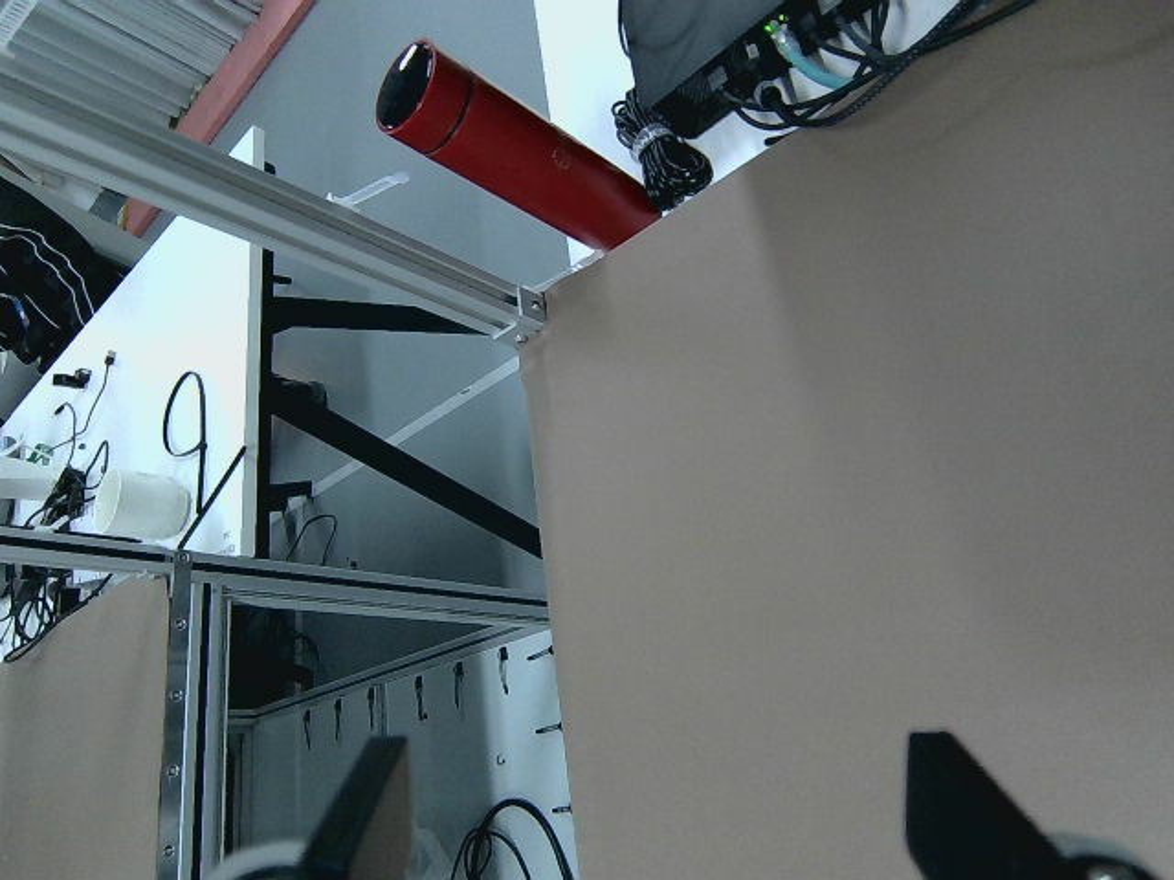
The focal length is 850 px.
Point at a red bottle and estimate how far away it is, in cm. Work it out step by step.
Position in the image: (514, 158)
Edges: (490, 193), (540, 118)
Size in the image = sqrt((540 - 490)**2 + (193 - 118)**2) = 90 px
True size ~ 6.5 cm
Distance from the camera = focal length * true size / size in the image = 850 * 6.5 / 90 = 61.4 cm
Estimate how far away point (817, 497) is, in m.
0.496
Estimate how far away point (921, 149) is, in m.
0.488
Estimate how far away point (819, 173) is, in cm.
53.5
